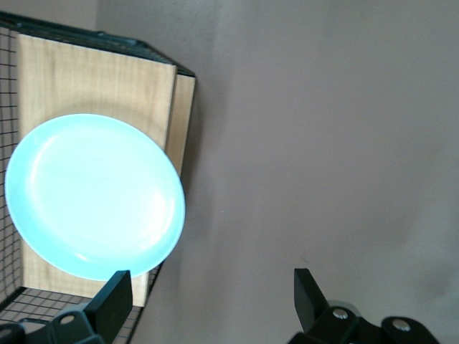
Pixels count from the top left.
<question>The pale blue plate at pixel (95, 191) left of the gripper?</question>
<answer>yes</answer>
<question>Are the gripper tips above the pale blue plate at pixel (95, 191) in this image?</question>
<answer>No.</answer>
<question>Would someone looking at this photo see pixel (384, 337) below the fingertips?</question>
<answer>Yes.</answer>
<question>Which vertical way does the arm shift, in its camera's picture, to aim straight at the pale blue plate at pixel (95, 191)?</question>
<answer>To point right at the pale blue plate at pixel (95, 191), the image-frame shift for the gripper is up.</answer>
